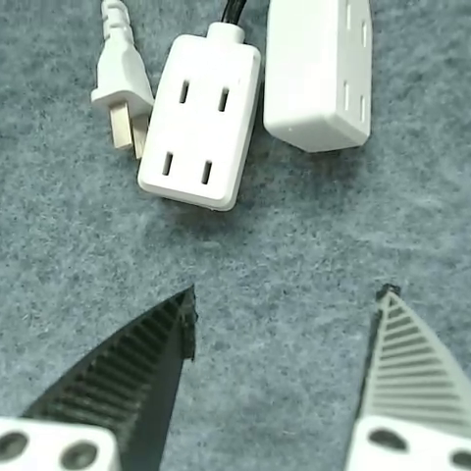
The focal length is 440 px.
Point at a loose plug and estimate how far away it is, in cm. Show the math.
Location: (124, 92)
Endpoints: (97, 75), (148, 81)
Size in pixels = sqrt((148 - 97)**2 + (81 - 75)**2) = 51 px
Physical size ~ 1.6 cm
Distance from the camera = focal length * physical size / size in pixels = 440 * 1.6 / 51 = 13.8 cm
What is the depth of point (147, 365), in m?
0.098
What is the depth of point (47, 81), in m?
0.160
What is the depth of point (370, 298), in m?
0.141
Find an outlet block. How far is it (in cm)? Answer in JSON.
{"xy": [197, 124], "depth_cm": 13.0}
